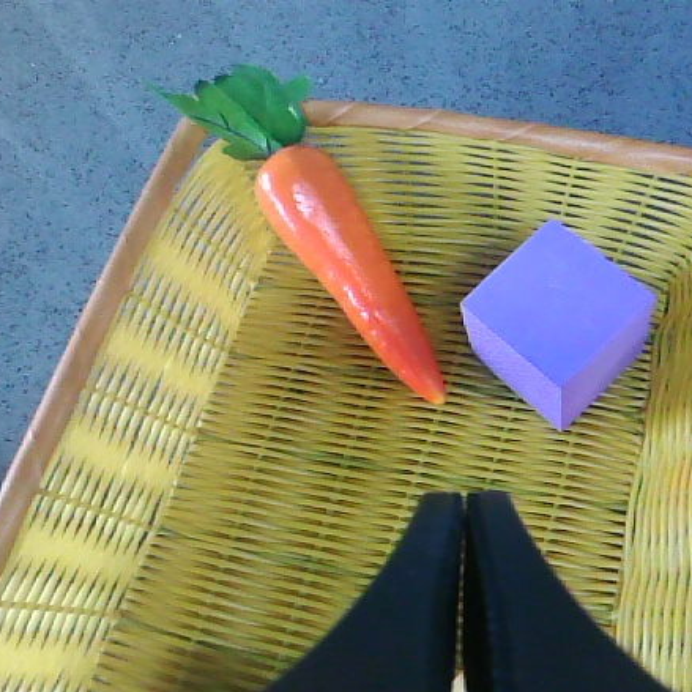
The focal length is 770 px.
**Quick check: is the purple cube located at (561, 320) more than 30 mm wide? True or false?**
true

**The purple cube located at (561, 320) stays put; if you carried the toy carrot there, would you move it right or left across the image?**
right

